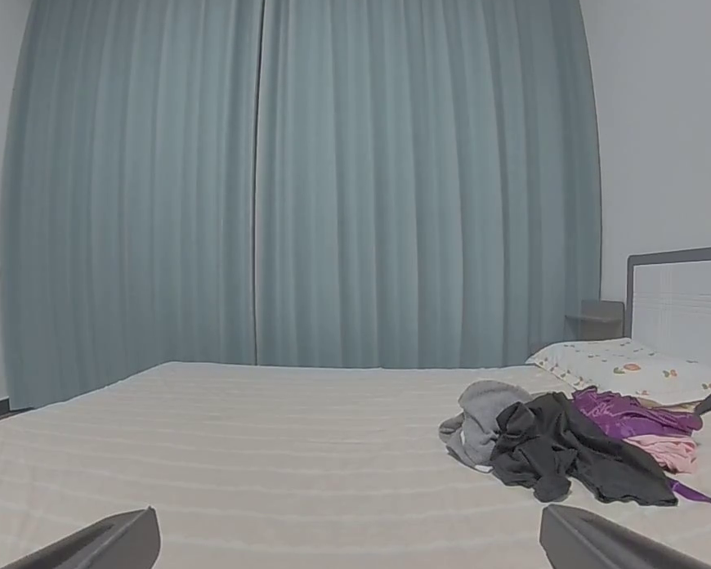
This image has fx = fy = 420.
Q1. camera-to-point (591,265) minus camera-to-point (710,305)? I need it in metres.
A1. Looks like 0.82 m.

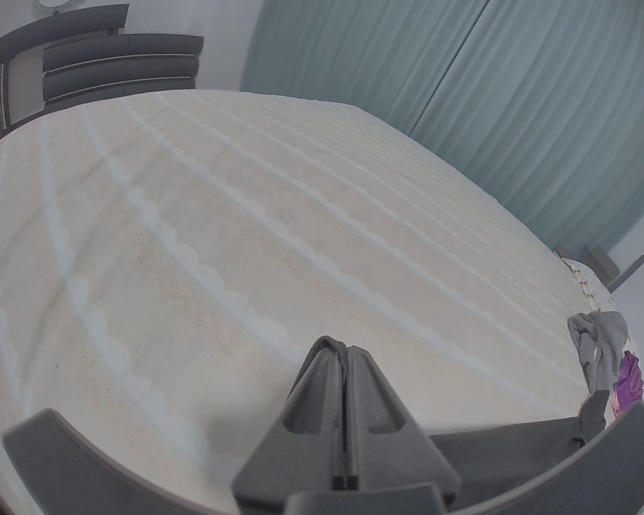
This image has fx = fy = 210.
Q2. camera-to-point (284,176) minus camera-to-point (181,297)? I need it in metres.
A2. Looks like 0.13 m.

